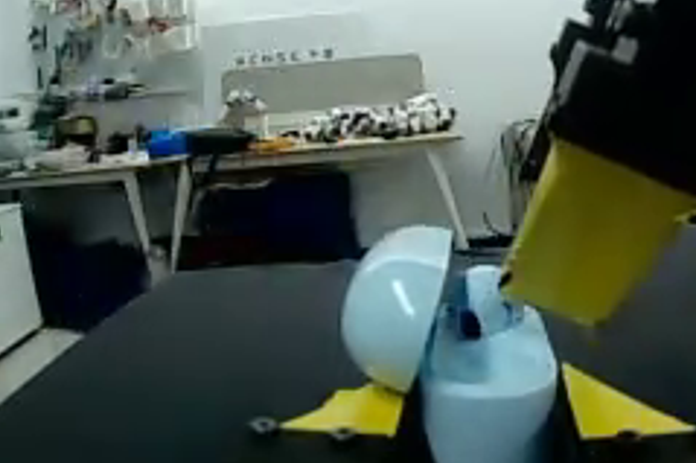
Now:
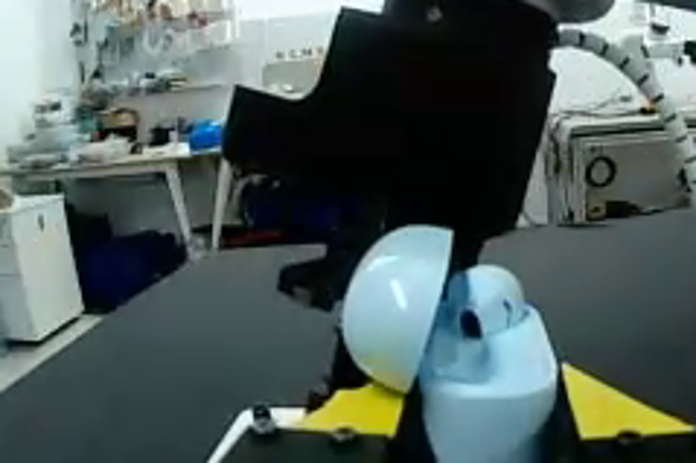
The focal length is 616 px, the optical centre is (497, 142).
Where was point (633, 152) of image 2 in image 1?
hidden
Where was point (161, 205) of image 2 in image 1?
[120, 215]
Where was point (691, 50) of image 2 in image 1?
hidden
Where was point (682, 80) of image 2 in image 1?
hidden
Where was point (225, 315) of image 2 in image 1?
[199, 349]
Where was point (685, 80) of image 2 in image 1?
hidden
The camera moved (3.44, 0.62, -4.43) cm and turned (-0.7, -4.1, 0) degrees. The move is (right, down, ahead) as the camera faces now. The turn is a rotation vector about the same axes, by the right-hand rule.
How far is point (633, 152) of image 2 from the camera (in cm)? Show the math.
Same point in image 1: hidden, so can't triangulate
Estimated depth ≈ 298.5 cm
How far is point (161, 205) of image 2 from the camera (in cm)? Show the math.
Same point in image 1: (120, 215)
Lens distortion: too large to triangulate
Estimated depth ≈ 299.0 cm
